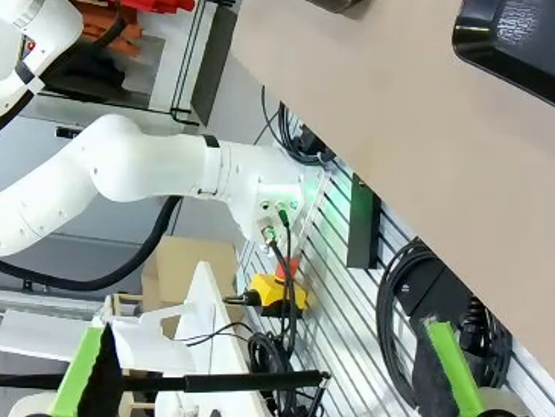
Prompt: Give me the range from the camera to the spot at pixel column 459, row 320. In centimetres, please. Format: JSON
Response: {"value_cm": 61.1}

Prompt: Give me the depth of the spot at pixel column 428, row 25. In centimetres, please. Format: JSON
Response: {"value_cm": 51.5}

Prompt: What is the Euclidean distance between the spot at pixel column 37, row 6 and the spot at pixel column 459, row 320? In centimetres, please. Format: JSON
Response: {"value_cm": 78.1}

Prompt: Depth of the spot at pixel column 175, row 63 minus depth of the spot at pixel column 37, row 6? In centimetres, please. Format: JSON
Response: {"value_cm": 335.4}

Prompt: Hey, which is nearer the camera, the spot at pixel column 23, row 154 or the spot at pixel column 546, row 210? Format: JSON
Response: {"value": "spot at pixel column 546, row 210"}

